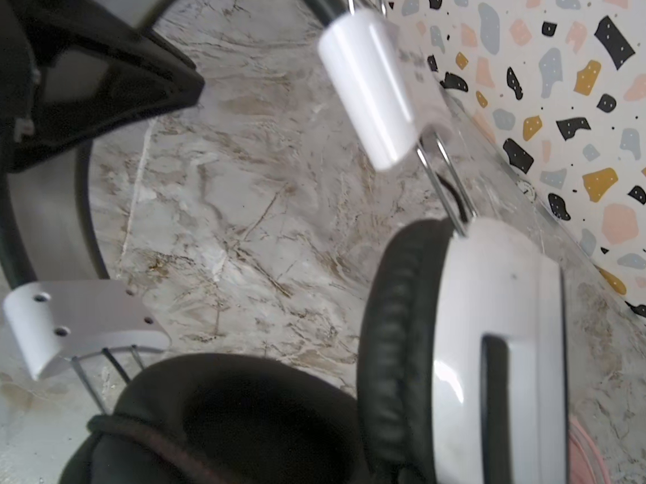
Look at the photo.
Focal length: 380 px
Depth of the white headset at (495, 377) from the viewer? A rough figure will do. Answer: 80 mm
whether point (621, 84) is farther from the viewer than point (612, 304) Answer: no
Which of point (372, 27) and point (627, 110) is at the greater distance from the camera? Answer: point (627, 110)
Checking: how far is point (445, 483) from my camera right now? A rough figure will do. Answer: 80 mm
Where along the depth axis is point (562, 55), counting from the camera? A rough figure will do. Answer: 451 mm
